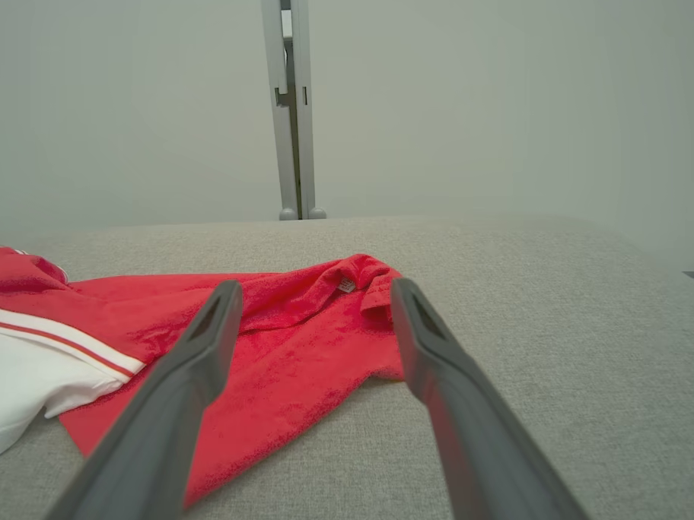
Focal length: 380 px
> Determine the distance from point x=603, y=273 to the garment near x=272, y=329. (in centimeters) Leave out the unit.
32.0
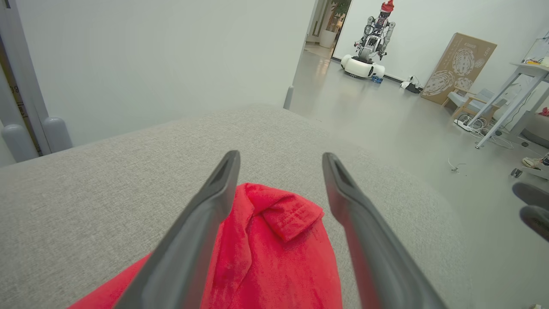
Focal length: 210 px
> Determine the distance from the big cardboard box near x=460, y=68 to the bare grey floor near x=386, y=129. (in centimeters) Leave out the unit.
193.9
